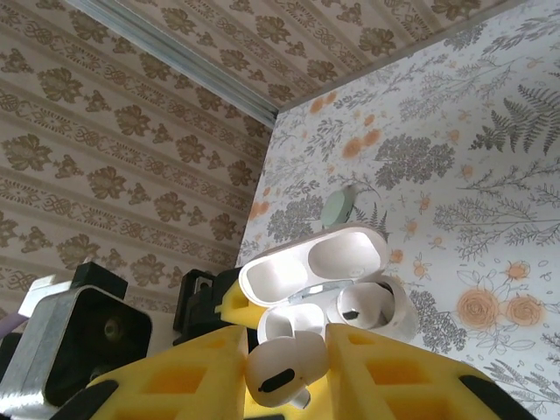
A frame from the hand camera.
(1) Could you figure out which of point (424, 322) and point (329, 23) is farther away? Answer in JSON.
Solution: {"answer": "point (329, 23)"}
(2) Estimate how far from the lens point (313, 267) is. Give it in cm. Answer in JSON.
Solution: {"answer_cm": 12.7}
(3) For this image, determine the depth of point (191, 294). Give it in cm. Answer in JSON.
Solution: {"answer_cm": 19.0}
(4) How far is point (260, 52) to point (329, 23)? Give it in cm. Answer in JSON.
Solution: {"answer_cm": 17.5}
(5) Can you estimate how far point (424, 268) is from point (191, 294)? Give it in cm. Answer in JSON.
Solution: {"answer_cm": 31.6}
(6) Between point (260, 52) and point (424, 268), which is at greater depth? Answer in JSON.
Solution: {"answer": "point (260, 52)"}
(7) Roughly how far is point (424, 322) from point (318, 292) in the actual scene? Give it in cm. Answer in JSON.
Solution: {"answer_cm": 31.5}
